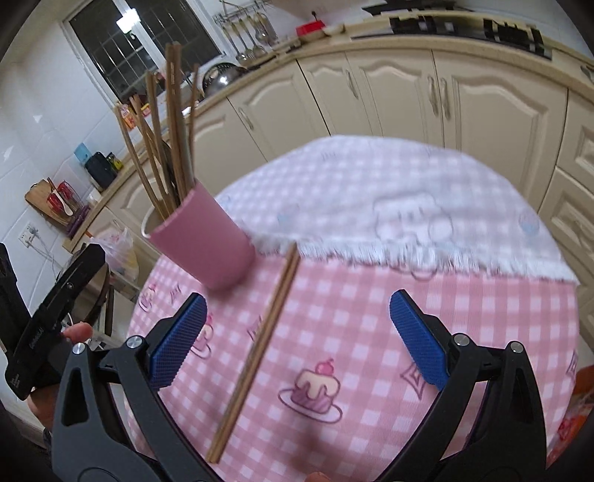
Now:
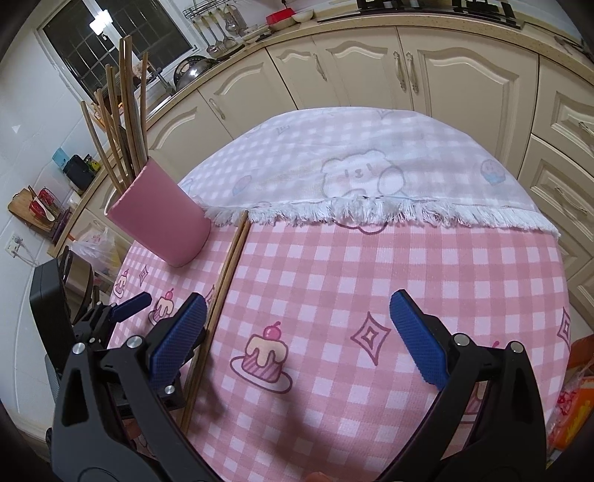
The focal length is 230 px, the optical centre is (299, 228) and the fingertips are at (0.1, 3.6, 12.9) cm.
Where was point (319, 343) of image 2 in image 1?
[370, 379]
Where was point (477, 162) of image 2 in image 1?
[516, 212]
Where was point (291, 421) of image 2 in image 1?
[337, 448]
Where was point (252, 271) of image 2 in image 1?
[303, 306]
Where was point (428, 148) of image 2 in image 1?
[473, 195]
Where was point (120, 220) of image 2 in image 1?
[163, 244]
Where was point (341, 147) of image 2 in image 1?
[391, 185]
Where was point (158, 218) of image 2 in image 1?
[204, 244]
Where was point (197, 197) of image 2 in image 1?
[239, 220]
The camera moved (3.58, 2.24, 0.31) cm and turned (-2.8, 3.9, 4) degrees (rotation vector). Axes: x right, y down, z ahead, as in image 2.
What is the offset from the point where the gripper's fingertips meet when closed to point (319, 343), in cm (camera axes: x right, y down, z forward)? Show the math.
In image 1: (370, 379)
Lens distortion: too large to triangulate
Depth ≈ 13.9 cm
Right of the camera ≈ 1.3 cm
Down from the camera ≈ 7.7 cm
From the fingertips = (right, down, depth) − fingertips = (1.3, 7.7, 13.9) − (0.1, 3.6, 12.9) = (1.2, 4.1, 1.0) cm
Between the fingers? no
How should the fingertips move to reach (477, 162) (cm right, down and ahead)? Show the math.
In image 1: (516, 212)
Lens distortion: too large to triangulate
Depth ≈ 15.6 cm
Right of the camera ≈ 16.2 cm
Down from the camera ≈ -6.0 cm
From the fingertips = (right, down, depth) − fingertips = (16.2, -6.0, 15.6) − (0.1, 3.6, 12.9) = (16.1, -9.6, 2.7) cm
Between the fingers? no
